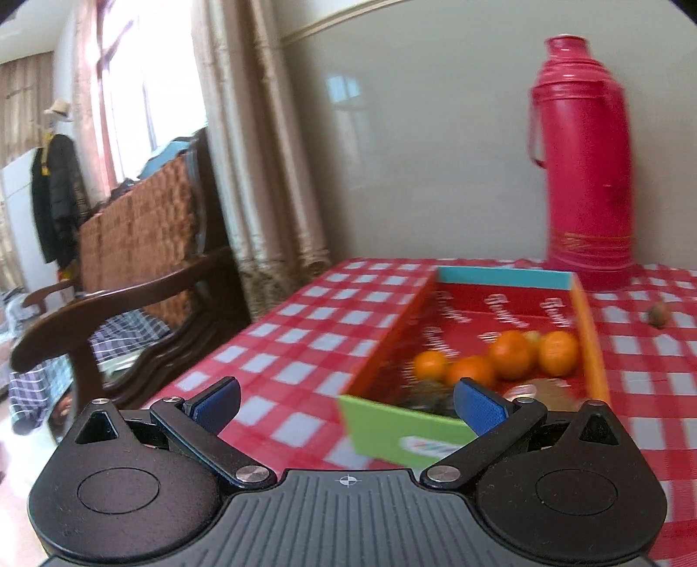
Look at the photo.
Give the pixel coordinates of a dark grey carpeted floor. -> I don't see any dark grey carpeted floor in this image.
i need the depth for the colourful cardboard box at (392, 418)
[m] -> Close to 0.181 meters.
